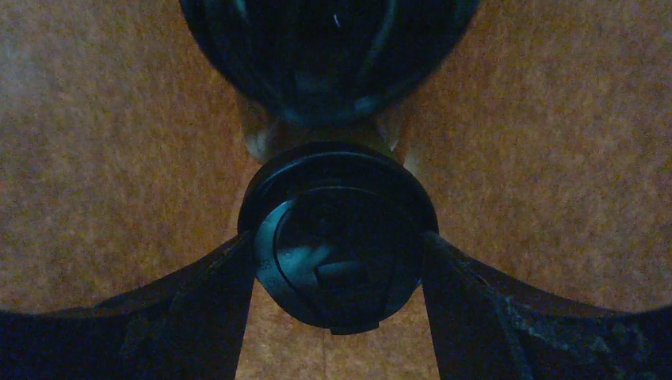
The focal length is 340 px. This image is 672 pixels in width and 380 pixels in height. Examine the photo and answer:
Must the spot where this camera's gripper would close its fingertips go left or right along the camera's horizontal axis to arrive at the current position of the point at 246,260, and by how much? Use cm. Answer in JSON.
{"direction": "left", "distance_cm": 3.4}

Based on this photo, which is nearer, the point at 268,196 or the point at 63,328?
the point at 63,328

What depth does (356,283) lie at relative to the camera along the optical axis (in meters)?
0.15

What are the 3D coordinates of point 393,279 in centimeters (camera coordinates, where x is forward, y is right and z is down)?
(14.9, 2.4, 3.7)

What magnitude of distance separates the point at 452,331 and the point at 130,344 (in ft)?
0.27

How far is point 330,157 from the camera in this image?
134mm

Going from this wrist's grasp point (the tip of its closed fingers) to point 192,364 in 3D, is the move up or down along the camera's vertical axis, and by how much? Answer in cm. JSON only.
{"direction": "down", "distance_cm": 2.3}

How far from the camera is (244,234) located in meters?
0.13

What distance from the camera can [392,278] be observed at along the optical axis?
0.15 m

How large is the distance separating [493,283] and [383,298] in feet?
0.25

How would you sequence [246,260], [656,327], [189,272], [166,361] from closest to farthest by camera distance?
[656,327]
[166,361]
[189,272]
[246,260]

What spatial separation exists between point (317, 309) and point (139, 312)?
0.339ft

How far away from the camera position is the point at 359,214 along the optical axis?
14.1cm

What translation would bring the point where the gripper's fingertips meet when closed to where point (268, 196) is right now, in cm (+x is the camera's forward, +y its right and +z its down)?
(-1.5, -2.7, -1.7)

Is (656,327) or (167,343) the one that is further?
(167,343)

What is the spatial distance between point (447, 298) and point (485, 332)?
2.8 cm

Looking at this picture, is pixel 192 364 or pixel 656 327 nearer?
pixel 656 327

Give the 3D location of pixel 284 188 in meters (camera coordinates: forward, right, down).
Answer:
(0.133, -0.021, -0.002)

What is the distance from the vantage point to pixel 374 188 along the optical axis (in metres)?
0.14

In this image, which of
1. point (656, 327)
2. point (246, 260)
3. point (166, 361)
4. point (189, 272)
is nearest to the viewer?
point (656, 327)

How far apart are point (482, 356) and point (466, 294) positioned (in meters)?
0.01

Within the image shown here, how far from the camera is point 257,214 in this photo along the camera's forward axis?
135mm

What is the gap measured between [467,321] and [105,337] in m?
0.08

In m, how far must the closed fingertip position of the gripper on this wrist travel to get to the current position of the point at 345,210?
0.01

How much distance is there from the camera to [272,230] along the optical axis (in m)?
0.14

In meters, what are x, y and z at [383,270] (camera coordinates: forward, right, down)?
(0.148, 0.019, 0.033)

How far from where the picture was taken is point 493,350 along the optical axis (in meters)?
0.07
